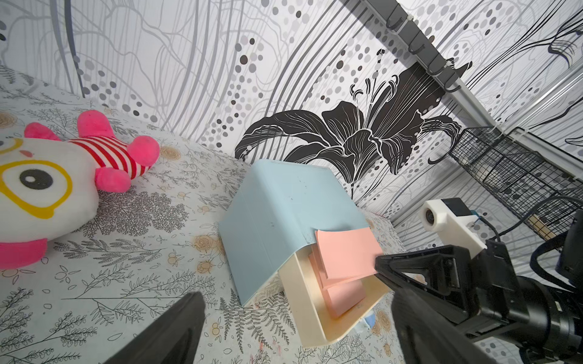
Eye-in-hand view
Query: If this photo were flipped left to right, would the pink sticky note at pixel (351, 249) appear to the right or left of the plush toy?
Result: Left.
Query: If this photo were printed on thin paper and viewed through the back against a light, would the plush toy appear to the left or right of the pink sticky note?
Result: Right.
